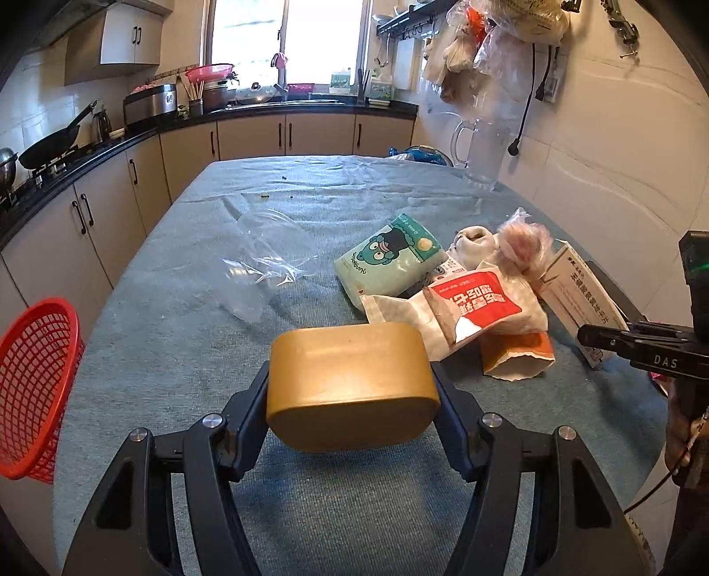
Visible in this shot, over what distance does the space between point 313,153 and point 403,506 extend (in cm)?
153.9

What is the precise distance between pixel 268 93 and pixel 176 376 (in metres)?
2.008

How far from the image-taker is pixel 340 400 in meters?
0.075

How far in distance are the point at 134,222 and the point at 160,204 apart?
0.303m

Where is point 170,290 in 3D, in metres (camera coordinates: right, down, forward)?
(-0.159, -0.004, 0.200)

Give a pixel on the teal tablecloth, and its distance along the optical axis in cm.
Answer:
(177,337), 16.7 cm

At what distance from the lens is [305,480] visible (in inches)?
4.45

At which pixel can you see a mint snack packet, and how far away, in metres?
(390, 257), 0.195 metres

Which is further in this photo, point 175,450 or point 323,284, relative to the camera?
point 323,284

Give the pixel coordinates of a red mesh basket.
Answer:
(36,390)

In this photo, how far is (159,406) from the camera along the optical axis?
0.126 m

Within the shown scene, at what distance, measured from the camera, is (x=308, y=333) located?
0.304ft

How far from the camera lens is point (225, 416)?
72 mm

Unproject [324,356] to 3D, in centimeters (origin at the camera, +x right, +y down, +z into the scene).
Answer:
(-0.9, 2.0, 8.6)

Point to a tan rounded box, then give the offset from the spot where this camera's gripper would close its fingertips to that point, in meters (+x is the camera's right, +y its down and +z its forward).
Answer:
(350,381), offset (0.000, -0.008, -0.051)

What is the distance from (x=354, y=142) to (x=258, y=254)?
1.359 m

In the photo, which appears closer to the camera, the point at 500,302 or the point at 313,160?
the point at 500,302

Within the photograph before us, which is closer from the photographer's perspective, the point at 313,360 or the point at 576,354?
the point at 313,360

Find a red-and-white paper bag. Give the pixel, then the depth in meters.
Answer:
(474, 310), 0.144 meters

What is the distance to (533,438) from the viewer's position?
60 millimetres

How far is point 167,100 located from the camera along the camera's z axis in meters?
0.945

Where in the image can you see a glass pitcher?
[483,151]

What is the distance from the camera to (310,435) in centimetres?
8.8
